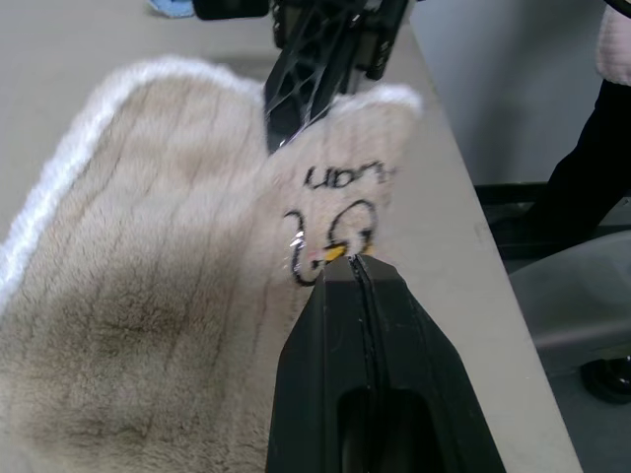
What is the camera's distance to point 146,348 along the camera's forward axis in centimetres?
10.9

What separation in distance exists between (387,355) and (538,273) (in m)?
0.342

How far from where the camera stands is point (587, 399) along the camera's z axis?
76.8cm

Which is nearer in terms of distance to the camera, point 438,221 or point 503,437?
point 503,437

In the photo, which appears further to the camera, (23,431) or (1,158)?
(1,158)

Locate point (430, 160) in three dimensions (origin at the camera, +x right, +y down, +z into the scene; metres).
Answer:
(0.057, -0.039, 0.192)

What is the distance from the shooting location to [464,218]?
0.587 ft

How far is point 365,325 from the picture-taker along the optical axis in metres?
0.067

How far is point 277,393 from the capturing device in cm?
6.1

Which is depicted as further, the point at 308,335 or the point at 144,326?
the point at 144,326

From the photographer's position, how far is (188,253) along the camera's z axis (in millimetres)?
126

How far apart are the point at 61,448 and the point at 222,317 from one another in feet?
0.176

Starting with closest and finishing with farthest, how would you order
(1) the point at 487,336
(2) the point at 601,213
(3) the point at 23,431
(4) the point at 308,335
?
(4) the point at 308,335 → (3) the point at 23,431 → (1) the point at 487,336 → (2) the point at 601,213

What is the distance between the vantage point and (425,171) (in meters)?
0.187

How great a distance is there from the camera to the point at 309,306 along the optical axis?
7.7 centimetres

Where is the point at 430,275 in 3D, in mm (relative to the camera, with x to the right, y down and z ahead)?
(47, 15, 160)

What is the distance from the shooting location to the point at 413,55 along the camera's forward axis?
24.4cm

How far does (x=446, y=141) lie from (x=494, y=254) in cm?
6.6

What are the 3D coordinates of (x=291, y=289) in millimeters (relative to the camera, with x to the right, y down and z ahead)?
(-7, 16, 121)

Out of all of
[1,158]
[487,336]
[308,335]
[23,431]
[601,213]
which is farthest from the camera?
[601,213]

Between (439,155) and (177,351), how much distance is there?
0.152 metres

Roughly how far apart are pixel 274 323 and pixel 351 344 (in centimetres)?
5.2

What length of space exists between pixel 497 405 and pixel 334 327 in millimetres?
96
